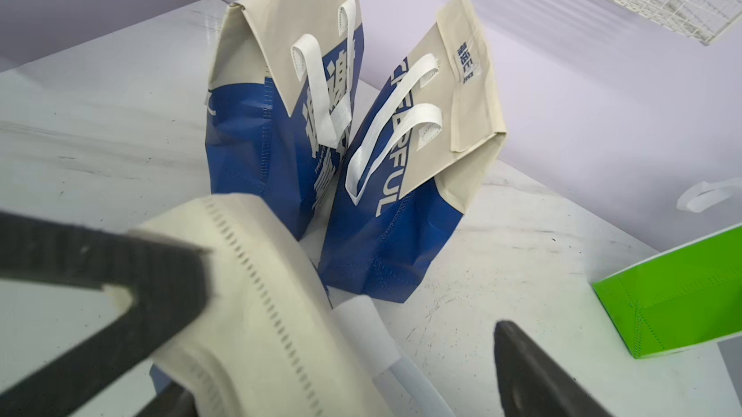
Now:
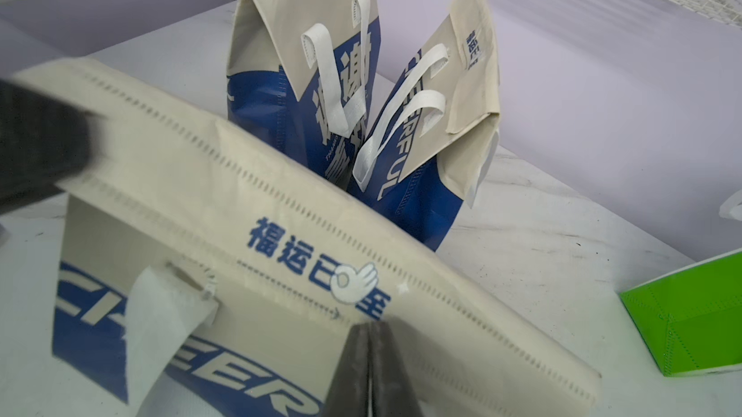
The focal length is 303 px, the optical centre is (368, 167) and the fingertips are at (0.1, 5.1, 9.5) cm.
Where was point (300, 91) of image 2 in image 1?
[291, 105]
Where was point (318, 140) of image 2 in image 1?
[307, 154]
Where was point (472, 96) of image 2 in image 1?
[474, 112]
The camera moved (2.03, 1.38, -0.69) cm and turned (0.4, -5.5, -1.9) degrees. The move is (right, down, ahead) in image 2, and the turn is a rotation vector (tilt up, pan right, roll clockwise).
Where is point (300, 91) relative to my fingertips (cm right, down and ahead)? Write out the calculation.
Same point in image 1: (291, 105)
Lens distortion: small
Without the rotation = (291, 105) rotated by (-0.4, 5.5, 1.9) degrees = (323, 106)
Shift in x = 323 - 300 = 23 px
Pixels from centre = 323 - 368 = -45 px
Depth = (focal length · move right - pixels from centre · move ahead) / shift = (303 · 2.03 - (-45) · (-0.69)) / 23 = (615.09 - 31.05) / 23 = 584.04 / 23 = 25.4 cm
Right of the camera ≈ -5.6 cm
Down from the camera ≈ -5.9 cm
From the fingertips = (right, down, depth) - fingertips = (-5.6, -5.9, 25.4) - (0.1, 5.1, 9.5) = (-5.7, -11.0, 15.9) cm
Is that point where the fingertips would close? no
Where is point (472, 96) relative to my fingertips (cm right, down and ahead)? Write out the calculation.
Same point in image 1: (474, 112)
Lens distortion: small
Without the rotation = (474, 112) rotated by (-0.4, 5.5, 1.9) degrees = (510, 116)
Shift in x = 510 - 472 = 38 px
Pixels from centre = 510 - 368 = 142 px
Depth = (focal length · move right - pixels from centre · move ahead) / shift = (303 · 2.03 - 142 · (-0.69)) / 38 = (615.09 - (-97.98)) / 38 = 713.07 / 38 = 18.8 cm
Right of the camera ≈ 6.5 cm
Down from the camera ≈ -4.1 cm
From the fingertips = (right, down, depth) - fingertips = (6.5, -4.1, 18.8) - (0.1, 5.1, 9.5) = (6.4, -9.2, 9.3) cm
Is that point where the fingertips would close? no
